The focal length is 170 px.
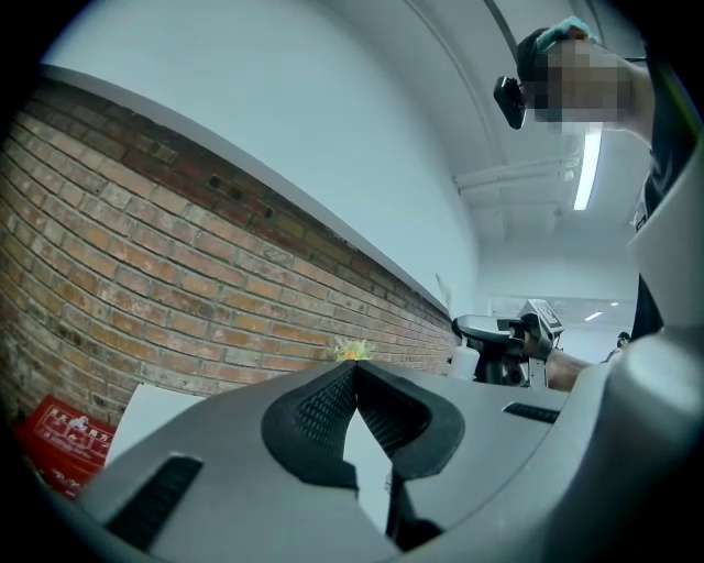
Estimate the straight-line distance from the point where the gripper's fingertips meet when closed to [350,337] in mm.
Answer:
655

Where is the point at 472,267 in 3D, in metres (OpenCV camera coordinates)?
(1.701, -0.174, 2.059)

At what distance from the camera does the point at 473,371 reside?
0.168 metres

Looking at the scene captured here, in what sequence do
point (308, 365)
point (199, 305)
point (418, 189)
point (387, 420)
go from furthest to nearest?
point (418, 189) → point (308, 365) → point (199, 305) → point (387, 420)

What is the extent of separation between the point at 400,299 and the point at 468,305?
4.955 ft

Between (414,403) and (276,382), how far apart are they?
2.68 inches

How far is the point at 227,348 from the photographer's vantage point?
40.6 centimetres

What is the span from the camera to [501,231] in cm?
217.2

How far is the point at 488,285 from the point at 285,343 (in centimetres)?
314.2

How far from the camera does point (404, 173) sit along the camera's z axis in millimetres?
773

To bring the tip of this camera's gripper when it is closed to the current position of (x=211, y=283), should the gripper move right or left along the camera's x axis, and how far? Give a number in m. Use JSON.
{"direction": "left", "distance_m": 0.399}

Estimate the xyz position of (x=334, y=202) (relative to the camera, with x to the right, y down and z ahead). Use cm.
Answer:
(-5.4, -24.2, 49.2)

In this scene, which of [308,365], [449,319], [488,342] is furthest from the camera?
[449,319]

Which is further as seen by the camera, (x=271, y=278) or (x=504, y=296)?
(x=504, y=296)

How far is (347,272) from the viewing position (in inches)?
28.01

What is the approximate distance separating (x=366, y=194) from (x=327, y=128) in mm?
279

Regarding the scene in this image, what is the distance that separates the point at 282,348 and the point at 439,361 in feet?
5.797

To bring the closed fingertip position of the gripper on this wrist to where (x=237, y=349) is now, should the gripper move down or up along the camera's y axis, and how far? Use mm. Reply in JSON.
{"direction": "down", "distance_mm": 157}

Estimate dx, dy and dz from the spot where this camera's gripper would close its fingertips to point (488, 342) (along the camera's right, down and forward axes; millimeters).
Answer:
(182, 34, 76)

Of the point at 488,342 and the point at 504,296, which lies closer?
the point at 488,342

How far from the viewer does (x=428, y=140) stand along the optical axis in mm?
1052

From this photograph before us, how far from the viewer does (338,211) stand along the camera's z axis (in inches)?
19.73

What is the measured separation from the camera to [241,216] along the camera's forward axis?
430mm

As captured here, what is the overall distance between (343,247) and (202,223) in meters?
0.508

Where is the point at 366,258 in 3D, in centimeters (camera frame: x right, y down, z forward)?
(7.0, -10.1, 79.0)

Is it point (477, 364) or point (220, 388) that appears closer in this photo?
point (477, 364)

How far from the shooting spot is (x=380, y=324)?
0.873 m
